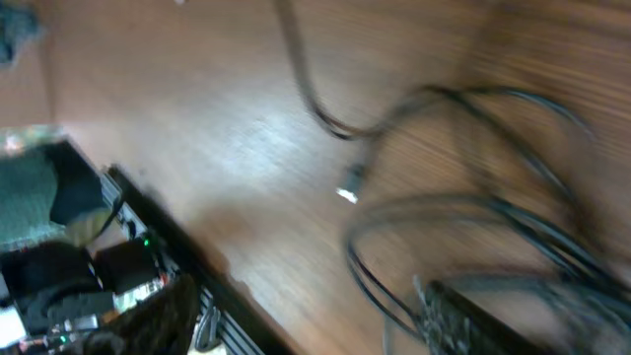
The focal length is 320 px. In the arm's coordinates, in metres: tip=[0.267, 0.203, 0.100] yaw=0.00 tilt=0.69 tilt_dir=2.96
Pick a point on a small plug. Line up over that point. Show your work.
Small plug: pixel (349, 188)
Going straight down, the gripper lands at: (443, 191)
Error right in the picture ≈ -0.062 m
Error up in the picture ≈ -0.014 m
Picture right, in the arm's axes = (cos(yaw), sin(yaw)) = (cos(0.00), sin(0.00)) = (1.000, 0.000)
Picture up, in the arm's axes = (-sin(yaw), cos(yaw)) = (0.000, 1.000)
Move = error right * picture right + error up * picture up = -0.062 * (1.000, 0.000) + (-0.014) * (0.000, 1.000) = (-0.062, -0.014) m
Target = tip + move = (0.267, 0.203) + (-0.062, -0.014) = (0.205, 0.189) m
Length of the move = sqrt((-0.062)^2 + (-0.014)^2) = 0.064 m
Lined up already (within 0.02 m)? 0.064 >= 0.02, so no
